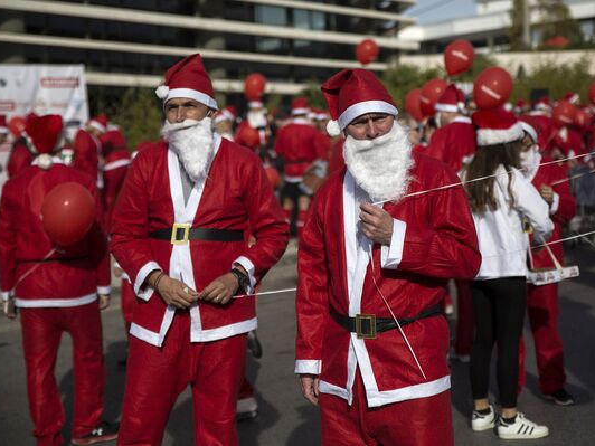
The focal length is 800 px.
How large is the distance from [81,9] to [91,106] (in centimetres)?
982

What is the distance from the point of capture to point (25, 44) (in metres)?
46.7

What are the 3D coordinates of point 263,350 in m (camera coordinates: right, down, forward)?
(-0.32, 1.21, 7.59)

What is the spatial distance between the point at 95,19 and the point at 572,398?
49417 mm

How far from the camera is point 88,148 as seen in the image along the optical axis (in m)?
12.4

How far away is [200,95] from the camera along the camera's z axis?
13.4 ft

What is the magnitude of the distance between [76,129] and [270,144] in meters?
4.79

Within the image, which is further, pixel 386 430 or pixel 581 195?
pixel 581 195

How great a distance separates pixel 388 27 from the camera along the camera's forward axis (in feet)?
231

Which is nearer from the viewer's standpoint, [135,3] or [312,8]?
[135,3]

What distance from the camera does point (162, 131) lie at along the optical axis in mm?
4083

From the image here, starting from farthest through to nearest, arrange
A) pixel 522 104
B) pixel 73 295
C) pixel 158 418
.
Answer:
pixel 522 104, pixel 73 295, pixel 158 418

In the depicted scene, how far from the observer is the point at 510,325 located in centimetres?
511

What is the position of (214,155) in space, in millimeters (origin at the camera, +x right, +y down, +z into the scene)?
(-417, -336, 3994)

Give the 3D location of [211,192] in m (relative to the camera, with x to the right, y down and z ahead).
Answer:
(-0.42, -0.15, 3.91)

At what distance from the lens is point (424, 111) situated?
9.83 metres

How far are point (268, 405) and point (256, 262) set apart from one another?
244 centimetres

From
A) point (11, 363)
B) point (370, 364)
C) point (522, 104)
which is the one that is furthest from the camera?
point (522, 104)

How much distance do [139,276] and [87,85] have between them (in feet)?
159

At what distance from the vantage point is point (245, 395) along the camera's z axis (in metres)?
5.70

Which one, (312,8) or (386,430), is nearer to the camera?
(386,430)

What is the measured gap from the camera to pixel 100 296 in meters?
5.43

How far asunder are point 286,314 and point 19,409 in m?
3.57
